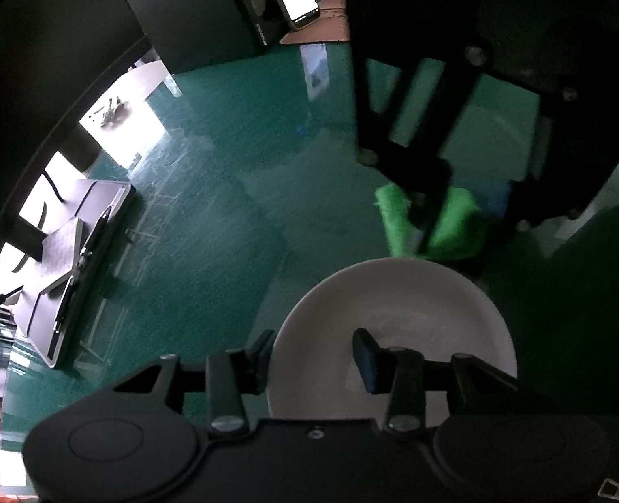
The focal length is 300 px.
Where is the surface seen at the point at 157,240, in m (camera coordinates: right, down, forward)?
(-0.137, -0.011, 0.248)

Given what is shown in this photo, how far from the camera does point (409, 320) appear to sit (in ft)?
0.455

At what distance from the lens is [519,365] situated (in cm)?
13.9

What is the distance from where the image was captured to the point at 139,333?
210 millimetres

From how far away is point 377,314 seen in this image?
0.464 ft

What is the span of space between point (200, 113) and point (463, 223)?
0.334 metres

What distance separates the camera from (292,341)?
124 millimetres

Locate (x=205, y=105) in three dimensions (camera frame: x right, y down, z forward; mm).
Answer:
(-133, -187, 336)

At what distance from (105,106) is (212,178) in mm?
530

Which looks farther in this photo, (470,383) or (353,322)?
(353,322)

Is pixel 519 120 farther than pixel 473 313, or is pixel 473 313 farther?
pixel 519 120

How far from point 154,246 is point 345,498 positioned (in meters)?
0.259

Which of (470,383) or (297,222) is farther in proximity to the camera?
(297,222)

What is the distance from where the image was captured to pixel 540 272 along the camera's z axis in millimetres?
160

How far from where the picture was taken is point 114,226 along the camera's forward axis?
0.884 feet

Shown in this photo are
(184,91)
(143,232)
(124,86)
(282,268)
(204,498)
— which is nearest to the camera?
(204,498)

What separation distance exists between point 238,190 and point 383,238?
0.129 meters

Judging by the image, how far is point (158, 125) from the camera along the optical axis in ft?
1.148

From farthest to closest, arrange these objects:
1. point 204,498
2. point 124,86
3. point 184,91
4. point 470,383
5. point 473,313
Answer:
point 124,86, point 184,91, point 473,313, point 470,383, point 204,498

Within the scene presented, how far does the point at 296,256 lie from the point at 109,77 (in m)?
0.289

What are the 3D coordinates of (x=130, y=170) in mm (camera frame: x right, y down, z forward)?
(-221, -102, 316)

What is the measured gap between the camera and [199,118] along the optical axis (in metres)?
0.325

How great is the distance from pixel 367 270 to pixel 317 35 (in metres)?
0.404
